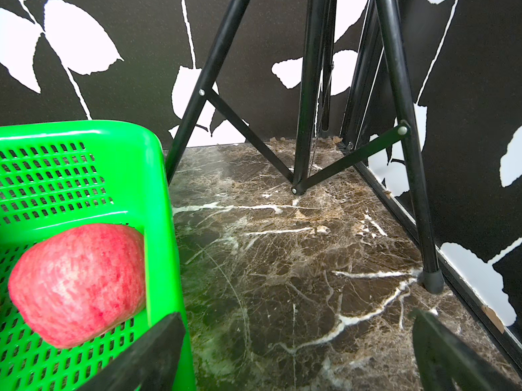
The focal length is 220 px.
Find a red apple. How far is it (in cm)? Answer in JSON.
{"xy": [78, 278], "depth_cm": 13.7}
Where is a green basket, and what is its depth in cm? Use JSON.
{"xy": [64, 175], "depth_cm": 23.0}
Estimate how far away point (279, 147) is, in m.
0.41
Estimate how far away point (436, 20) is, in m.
0.30
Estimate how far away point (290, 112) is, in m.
0.45
